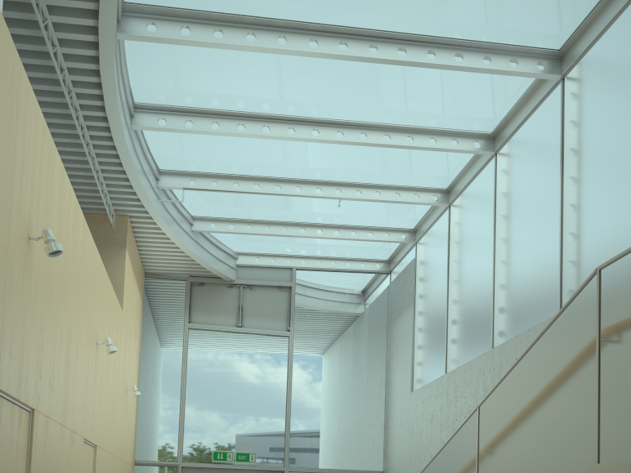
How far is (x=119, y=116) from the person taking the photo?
8.06m

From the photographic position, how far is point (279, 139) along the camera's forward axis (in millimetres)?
9237

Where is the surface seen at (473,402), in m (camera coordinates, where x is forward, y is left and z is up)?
(8.92, -2.08, -2.09)

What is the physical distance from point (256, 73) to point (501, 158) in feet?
10.6

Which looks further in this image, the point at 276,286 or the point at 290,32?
the point at 276,286

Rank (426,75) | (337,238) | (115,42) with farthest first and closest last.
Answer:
(337,238), (426,75), (115,42)

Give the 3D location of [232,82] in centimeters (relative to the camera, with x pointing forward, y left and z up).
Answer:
(854, 89, 159)

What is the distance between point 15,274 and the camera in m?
4.68

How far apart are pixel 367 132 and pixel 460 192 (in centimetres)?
210

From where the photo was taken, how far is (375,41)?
25.6 feet

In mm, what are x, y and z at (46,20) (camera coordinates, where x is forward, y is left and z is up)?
(6658, 2198, 1668)

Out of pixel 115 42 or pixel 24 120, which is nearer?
pixel 24 120

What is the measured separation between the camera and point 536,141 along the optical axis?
8455 mm

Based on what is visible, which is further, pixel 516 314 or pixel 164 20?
pixel 516 314

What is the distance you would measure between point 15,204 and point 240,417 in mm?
8839

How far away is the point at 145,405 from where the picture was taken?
12659 millimetres

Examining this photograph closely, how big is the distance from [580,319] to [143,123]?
21.2 ft

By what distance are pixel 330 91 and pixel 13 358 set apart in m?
5.24

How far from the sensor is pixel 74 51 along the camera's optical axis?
7116mm

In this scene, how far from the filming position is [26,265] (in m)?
4.95

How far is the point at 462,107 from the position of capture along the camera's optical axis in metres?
9.06

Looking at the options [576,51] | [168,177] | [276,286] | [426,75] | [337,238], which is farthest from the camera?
[276,286]

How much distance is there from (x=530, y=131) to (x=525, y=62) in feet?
2.95
